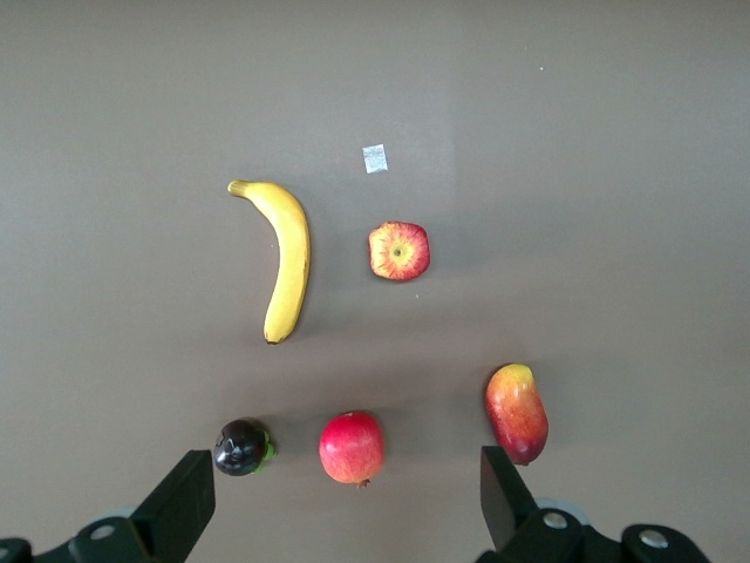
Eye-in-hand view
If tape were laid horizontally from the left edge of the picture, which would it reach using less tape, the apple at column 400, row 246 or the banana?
the banana
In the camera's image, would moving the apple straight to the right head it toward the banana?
no
